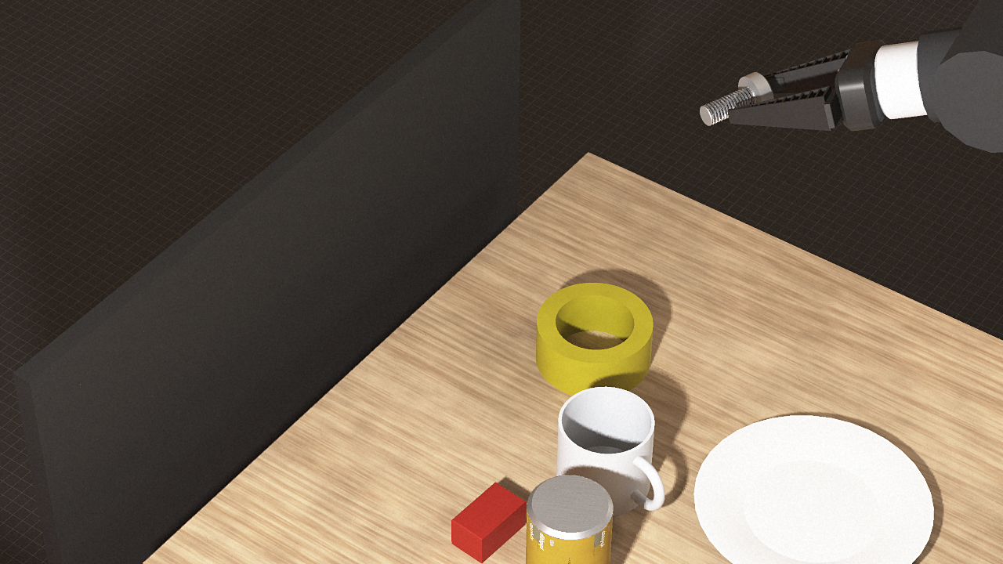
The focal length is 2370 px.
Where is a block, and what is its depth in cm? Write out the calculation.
Position in the image: (488, 522)
Endpoints: (459, 548), (517, 496)
Size in the image = √((517 - 459)² + (548 - 496)²) = 78 px
True size ≈ 7.0 cm
Distance from the camera = focal length × true size / size in the image = 2370 × 7.0 / 78 = 212.7 cm
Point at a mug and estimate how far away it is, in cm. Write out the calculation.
Position in the image: (610, 446)
Endpoints: (598, 387), (614, 515)
Size in the image = √((614 - 598)² + (515 - 387)²) = 129 px
True size ≈ 11.8 cm
Distance from the camera = focal length × true size / size in the image = 2370 × 11.8 / 129 = 216.8 cm
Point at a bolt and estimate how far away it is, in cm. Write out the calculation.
Position in the image: (745, 95)
Endpoints: (699, 112), (768, 83)
Size in the image = √((768 - 699)² + (112 - 83)²) = 75 px
True size ≈ 6.8 cm
Distance from the camera = focal length × true size / size in the image = 2370 × 6.8 / 75 = 214.9 cm
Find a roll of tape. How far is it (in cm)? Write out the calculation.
Position in the image: (596, 316)
Endpoints: (536, 339), (651, 339)
Size in the image = 651 - 536 = 115 px
True size ≈ 11.0 cm
Distance from the camera = focal length × true size / size in the image = 2370 × 11.0 / 115 = 226.7 cm
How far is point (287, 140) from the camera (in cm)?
402.2
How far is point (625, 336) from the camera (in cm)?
232.6
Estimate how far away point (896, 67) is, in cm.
205.3
